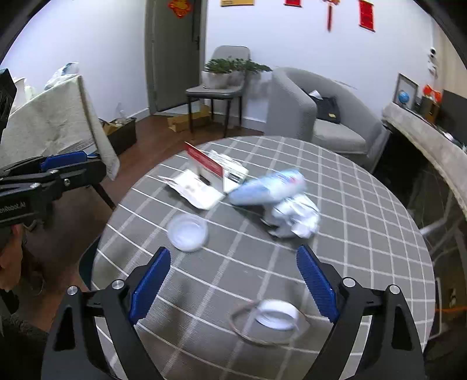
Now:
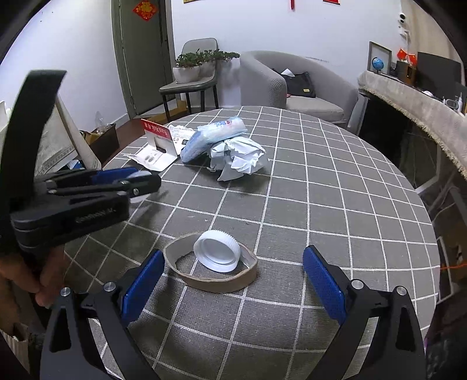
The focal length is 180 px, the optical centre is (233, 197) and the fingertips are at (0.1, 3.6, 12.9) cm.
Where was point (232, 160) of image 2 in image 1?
[293, 222]
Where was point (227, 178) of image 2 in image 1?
[282, 235]
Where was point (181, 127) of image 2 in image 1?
[226, 157]
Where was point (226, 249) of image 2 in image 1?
[288, 316]
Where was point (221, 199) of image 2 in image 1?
[273, 255]
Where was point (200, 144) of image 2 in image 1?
[263, 199]
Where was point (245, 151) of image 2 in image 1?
[306, 214]
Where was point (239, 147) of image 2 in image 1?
[301, 210]
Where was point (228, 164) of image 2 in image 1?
[288, 224]
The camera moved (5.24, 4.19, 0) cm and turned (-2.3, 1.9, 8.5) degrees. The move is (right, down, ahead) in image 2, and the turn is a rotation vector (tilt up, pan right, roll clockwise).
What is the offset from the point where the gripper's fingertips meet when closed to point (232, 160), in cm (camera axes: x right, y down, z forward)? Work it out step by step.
In image 1: (293, 222)
Lens distortion: small
With the camera's turn undone = (293, 222) rotated by (2.3, -1.9, -8.5) degrees = (289, 206)
Shift in x = 289 - 232 = 57 px
Pixels from centre = 289 - 233 = 56 px
Depth = (focal length * move right - pixels from centre * move ahead) / shift = (180 * 5.24 - 56 * 0) / 57 = (943.2 - 0) / 57 = 943.2 / 57 = 16.5 cm
Right of the camera = (x - centre x) * depth / focal length = (232 - 233) * 16.5 / 180 = -0.1 cm
Down from the camera = (y - centre y) * depth / focal length = (160 - 197) * 16.5 / 180 = -3.4 cm
From the fingertips = (right, down, depth) - fingertips = (-0.1, -3.4, 16.5) - (0.1, 3.6, 12.9) = (-0.2, -7.0, 3.6) cm
Is that point where the fingertips would close? no
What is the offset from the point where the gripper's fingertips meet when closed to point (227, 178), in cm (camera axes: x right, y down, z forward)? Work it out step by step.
In image 1: (282, 235)
Lens distortion: small
With the camera's turn undone = (282, 235) rotated by (2.3, -1.9, -8.5) degrees = (280, 220)
Shift in x = 280 - 227 = 53 px
Pixels from centre = 280 - 233 = 47 px
Depth = (focal length * move right - pixels from centre * move ahead) / shift = (180 * 5.24 - 47 * 0) / 53 = (943.2 - 0) / 53 = 943.2 / 53 = 17.8 cm
Right of the camera = (x - centre x) * depth / focal length = (227 - 233) * 17.8 / 180 = -0.6 cm
Down from the camera = (y - centre y) * depth / focal length = (178 - 197) * 17.8 / 180 = -1.9 cm
From the fingertips = (right, down, depth) - fingertips = (-0.6, -1.9, 17.8) - (0.1, 3.6, 12.9) = (-0.7, -5.5, 4.9) cm
Is that point where the fingertips would close? no
